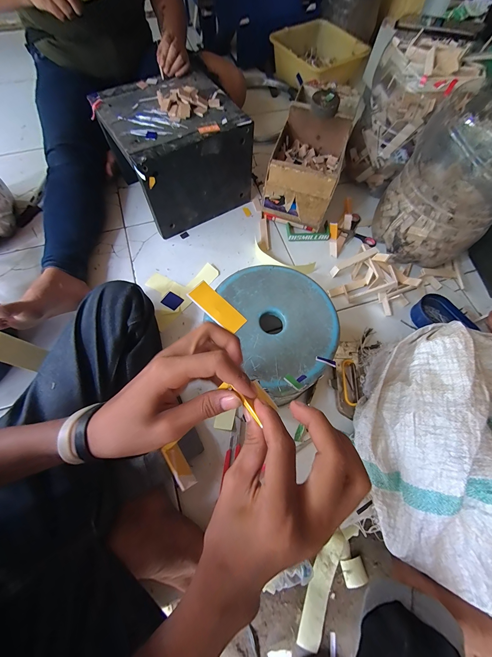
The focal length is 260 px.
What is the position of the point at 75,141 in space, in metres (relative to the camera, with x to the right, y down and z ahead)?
(-0.424, -0.466, 0.636)

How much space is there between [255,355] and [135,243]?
48.4 centimetres

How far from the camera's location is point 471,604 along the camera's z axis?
418 millimetres

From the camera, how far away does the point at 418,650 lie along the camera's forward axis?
34.5 centimetres

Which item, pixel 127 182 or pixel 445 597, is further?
pixel 127 182

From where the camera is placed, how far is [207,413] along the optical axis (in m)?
0.216

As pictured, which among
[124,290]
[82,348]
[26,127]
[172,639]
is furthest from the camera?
[26,127]

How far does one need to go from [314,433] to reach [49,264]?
0.647 meters

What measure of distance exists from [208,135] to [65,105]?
0.455 meters

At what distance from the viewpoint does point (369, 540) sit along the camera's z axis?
0.565 metres

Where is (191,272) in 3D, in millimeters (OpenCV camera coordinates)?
(-139, -144, 654)

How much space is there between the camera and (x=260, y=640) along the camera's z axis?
47.2 centimetres

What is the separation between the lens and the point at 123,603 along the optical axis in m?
0.323

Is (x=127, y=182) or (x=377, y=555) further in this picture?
(x=127, y=182)

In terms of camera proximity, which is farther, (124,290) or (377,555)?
(377,555)

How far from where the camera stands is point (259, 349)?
0.411m

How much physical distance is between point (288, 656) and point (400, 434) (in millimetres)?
461

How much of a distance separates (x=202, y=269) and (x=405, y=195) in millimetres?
495

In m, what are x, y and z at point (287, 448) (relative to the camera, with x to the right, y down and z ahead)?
(0.029, 0.083, 0.177)

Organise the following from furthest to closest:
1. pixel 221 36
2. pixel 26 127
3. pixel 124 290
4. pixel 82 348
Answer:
pixel 221 36, pixel 26 127, pixel 124 290, pixel 82 348

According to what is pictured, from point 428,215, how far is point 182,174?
54.4cm

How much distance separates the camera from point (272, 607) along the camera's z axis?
19.51 inches

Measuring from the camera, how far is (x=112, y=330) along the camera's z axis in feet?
1.483
